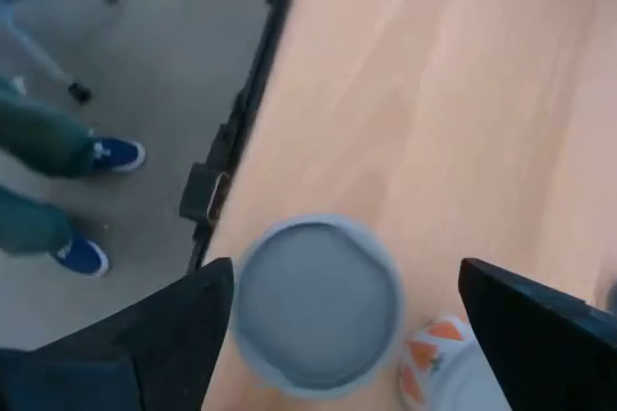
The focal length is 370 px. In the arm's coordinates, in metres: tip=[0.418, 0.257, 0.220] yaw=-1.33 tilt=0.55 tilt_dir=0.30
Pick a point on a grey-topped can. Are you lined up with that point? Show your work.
Grey-topped can: pixel (319, 303)
Spot straight below the gripper: (346, 271)
Offset right in the picture ~ -0.011 m
Offset up in the picture ~ -0.012 m
Picture right, in the arm's axes = (cos(yaw), sin(yaw)) = (cos(-1.33), sin(-1.33)) = (0.238, -0.971)
Picture up, in the arm's axes = (-sin(yaw), cos(yaw)) = (0.971, 0.238)
Move = offset right * picture right + offset up * picture up = -0.011 * (0.238, -0.971) + (-0.012) * (0.971, 0.238) = (-0.014, 0.008) m
Goal = tip + move = (0.418, 0.257) + (-0.014, 0.008) = (0.404, 0.265) m
Length of the move = sqrt((-0.014)**2 + 0.008**2) = 0.016 m
Lined up (within 0.02 m)? 0.016 < 0.02, so yes
